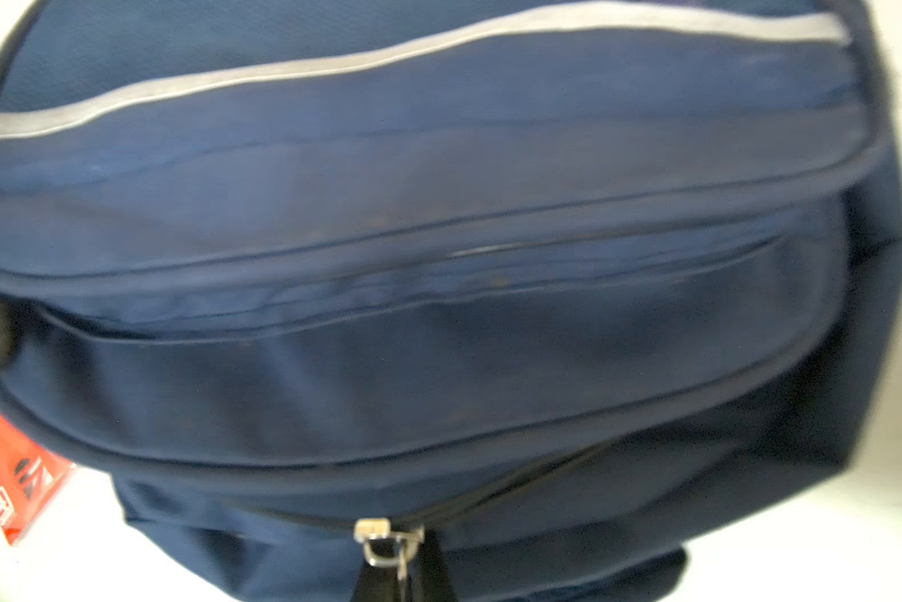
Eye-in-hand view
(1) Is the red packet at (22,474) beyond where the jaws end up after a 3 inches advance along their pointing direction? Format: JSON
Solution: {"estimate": true}
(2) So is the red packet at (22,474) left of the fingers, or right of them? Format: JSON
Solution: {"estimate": "left"}
